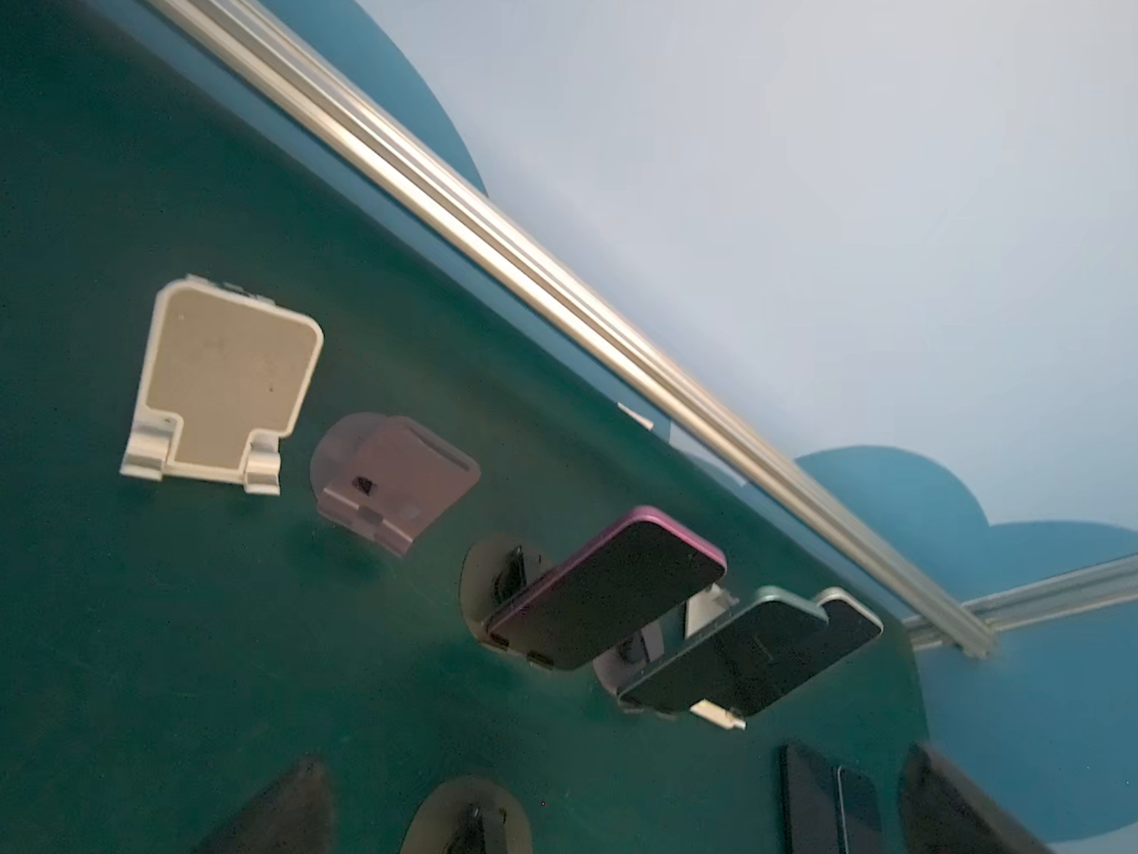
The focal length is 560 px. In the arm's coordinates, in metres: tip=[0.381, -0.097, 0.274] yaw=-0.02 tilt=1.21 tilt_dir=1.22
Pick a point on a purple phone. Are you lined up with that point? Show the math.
Purple phone: at (646, 563)
Going straight down, the gripper lands at: (224, 853)
Offset right in the picture ~ 0.127 m
Offset up in the picture ~ 0.118 m
Picture right, in the arm's axes = (cos(yaw), sin(yaw)) = (cos(-0.02), sin(-0.02)) = (1.000, -0.020)
Picture up, in the arm's axes = (-sin(yaw), cos(yaw)) = (0.020, 1.000)
Move = offset right * picture right + offset up * picture up = 0.127 * (1.000, -0.020) + 0.118 * (0.020, 1.000) = (0.129, 0.115) m
Target = tip + move = (0.381, -0.097) + (0.129, 0.115) = (0.510, 0.018) m
Distance to move = sqrt(0.129**2 + 0.115**2) = 0.173 m
Lined up (within 0.02 m)? 0.173 >= 0.02, so no
